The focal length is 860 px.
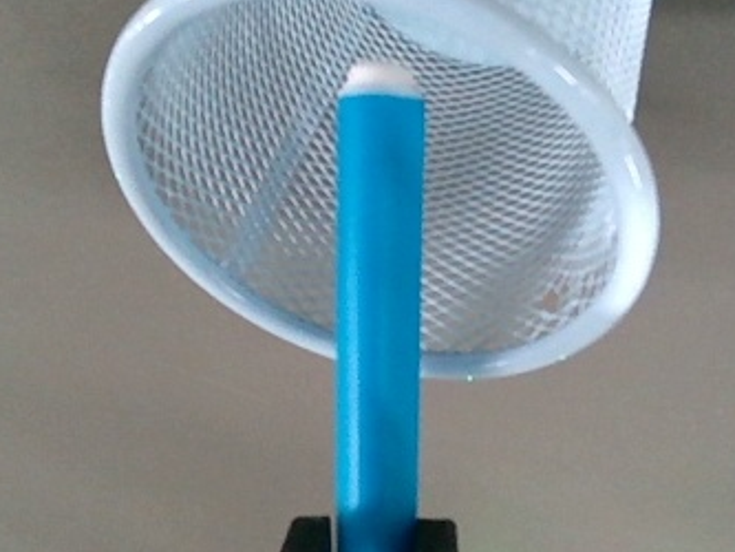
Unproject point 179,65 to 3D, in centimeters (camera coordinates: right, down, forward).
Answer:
(-3.1, -3.4, 14.1)

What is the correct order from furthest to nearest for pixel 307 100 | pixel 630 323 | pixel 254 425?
pixel 254 425 > pixel 630 323 > pixel 307 100

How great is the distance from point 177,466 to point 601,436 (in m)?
0.269

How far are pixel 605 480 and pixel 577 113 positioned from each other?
295mm

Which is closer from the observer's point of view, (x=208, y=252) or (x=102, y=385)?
(x=208, y=252)

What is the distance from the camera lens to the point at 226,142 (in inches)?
6.42

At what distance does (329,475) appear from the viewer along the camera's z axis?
452 mm

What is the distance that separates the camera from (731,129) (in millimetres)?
218

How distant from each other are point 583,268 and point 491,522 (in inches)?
12.15

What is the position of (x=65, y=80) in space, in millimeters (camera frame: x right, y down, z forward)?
(-100, -65, 287)

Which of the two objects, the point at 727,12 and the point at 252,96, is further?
the point at 727,12

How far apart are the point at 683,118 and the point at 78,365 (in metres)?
0.335

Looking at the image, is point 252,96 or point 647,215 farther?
point 252,96

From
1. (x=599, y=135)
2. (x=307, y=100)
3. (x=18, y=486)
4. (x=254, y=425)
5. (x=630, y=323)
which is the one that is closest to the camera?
(x=599, y=135)

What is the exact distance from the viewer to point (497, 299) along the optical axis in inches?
6.65

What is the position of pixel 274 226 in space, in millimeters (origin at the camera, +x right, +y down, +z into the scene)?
(-18, -10, 171)

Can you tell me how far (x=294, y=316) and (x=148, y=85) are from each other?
5.4 centimetres

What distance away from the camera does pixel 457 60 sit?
19.2 cm

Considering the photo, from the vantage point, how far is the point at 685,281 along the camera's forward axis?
263 mm

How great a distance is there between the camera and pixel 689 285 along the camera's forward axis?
0.868 feet

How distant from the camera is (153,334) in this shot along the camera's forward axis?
39.7 centimetres

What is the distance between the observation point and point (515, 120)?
0.185m

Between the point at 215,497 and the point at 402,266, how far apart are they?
0.425 meters
